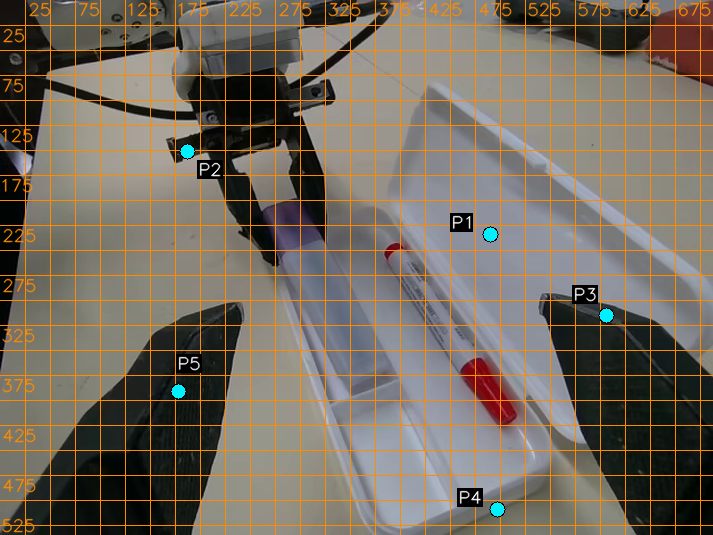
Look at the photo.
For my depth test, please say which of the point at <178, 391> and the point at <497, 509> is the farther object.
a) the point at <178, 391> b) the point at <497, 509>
b
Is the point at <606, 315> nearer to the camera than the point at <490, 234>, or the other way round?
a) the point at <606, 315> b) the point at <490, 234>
a
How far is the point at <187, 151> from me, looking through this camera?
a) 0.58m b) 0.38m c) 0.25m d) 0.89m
c
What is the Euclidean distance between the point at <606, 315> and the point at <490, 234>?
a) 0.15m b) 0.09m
a
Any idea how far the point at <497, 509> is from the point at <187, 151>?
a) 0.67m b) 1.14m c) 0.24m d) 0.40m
c
